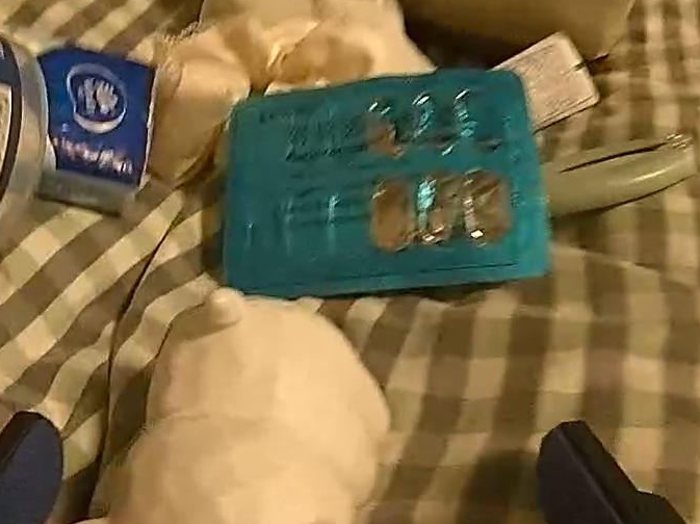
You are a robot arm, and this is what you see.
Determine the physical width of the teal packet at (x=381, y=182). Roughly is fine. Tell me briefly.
Width-wise, the teal packet at (x=381, y=182) comes in at 9 centimetres.
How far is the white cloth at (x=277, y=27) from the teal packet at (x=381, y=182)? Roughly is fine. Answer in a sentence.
Taking depth into account, the white cloth at (x=277, y=27) and the teal packet at (x=381, y=182) are 8 centimetres apart.
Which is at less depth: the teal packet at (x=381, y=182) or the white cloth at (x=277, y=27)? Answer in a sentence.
For the teal packet at (x=381, y=182) versus the white cloth at (x=277, y=27), closer to the camera is the teal packet.
